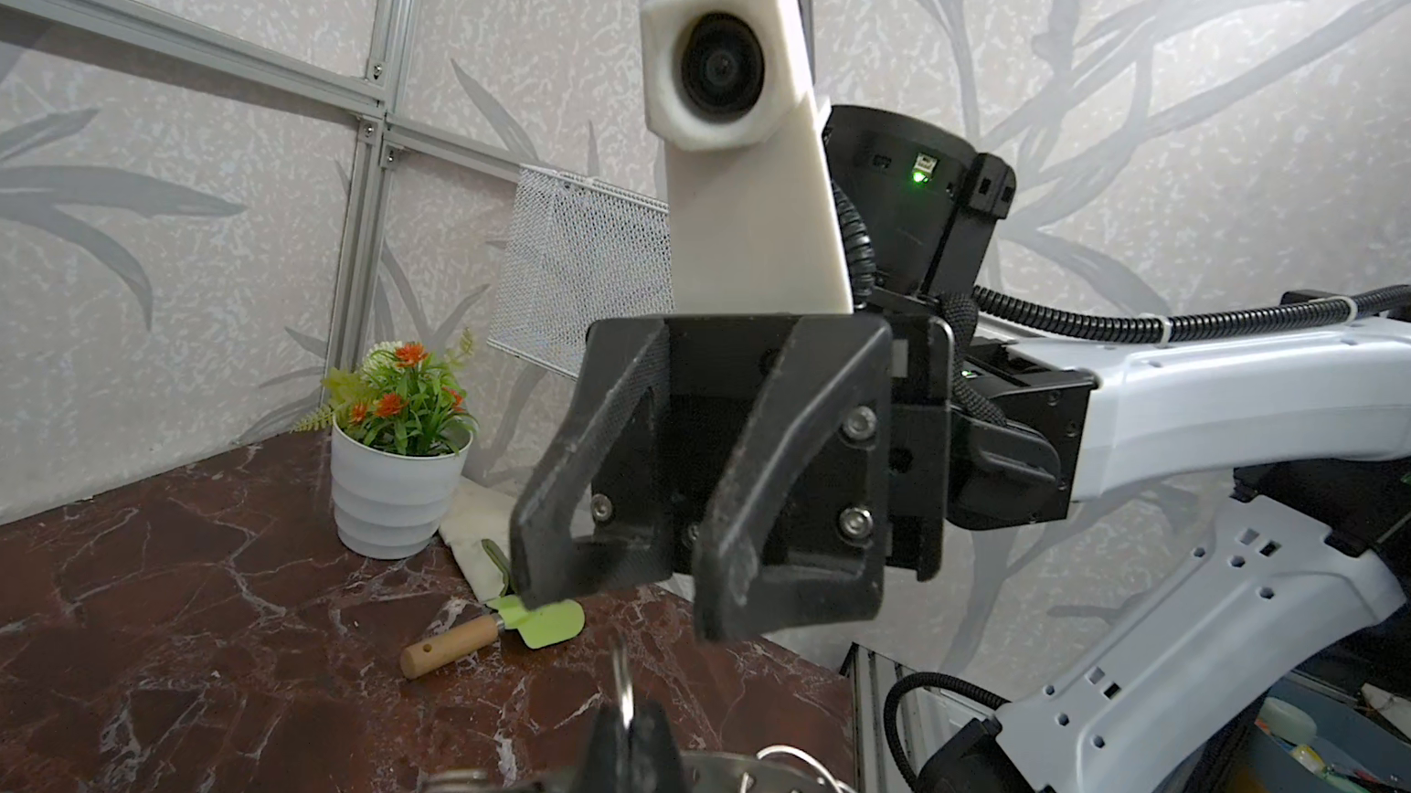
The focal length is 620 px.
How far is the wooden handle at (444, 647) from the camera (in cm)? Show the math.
Actual size: about 8.3 cm
Opposite edges: (400, 666), (498, 626)
Size in pixels = sqrt((498 - 400)^2 + (666 - 626)^2) = 106 px
Distance = focal length * actual size / size in pixels = 620 * 8.3 / 106 = 48.5 cm
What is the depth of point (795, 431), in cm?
11.2
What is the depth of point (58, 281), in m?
0.520
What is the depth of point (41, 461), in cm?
54.8
